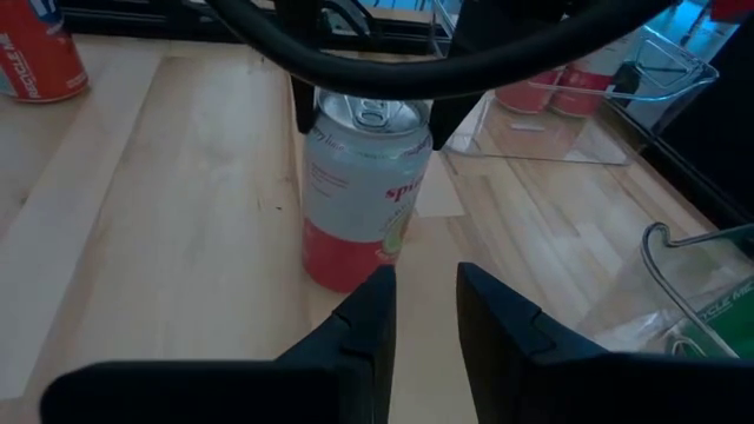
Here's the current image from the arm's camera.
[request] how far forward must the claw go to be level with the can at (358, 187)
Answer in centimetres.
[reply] Approx. 7.7 centimetres.
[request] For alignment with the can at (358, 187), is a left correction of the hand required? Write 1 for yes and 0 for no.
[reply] 1
